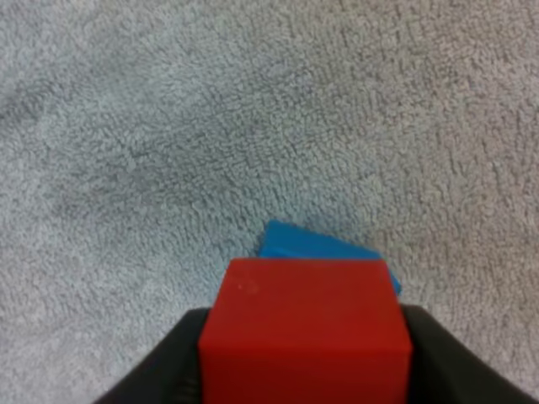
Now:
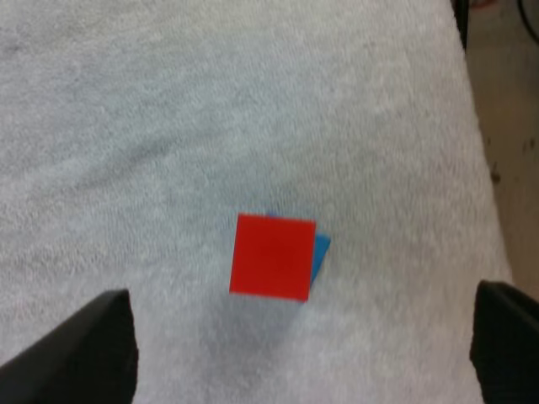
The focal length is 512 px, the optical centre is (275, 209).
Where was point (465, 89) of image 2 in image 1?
out of view
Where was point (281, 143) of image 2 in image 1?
[267, 66]
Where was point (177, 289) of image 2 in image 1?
[113, 365]
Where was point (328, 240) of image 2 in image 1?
[381, 256]
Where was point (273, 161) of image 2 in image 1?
[254, 105]
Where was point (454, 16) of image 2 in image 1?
out of view
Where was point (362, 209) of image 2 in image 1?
[433, 178]
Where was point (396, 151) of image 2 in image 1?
[493, 55]
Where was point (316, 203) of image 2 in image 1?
[346, 178]
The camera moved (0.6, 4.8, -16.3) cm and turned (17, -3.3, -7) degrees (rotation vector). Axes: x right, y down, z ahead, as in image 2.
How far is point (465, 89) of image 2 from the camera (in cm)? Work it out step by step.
Same point in image 1: out of view, so can't triangulate
Depth by eye ≈ 34.2 cm
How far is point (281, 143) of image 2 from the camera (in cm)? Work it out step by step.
Same point in image 1: (267, 66)
Lens distortion: small
Without the rotation = (267, 66) rotated by (-17, 3.3, 7) degrees = (304, 223)
Shift in y = 223 − 143 = 80 px
Pixels from centre = 223 − 209 = 14 px
Depth = (focal length × move down − pixels from centre × move ahead) / shift = (512 × 4.8 − 14 × (-16.3)) / 80 = (2457.6 − (-228.2)) / 80 = 2685.8 / 80 = 33.6 cm
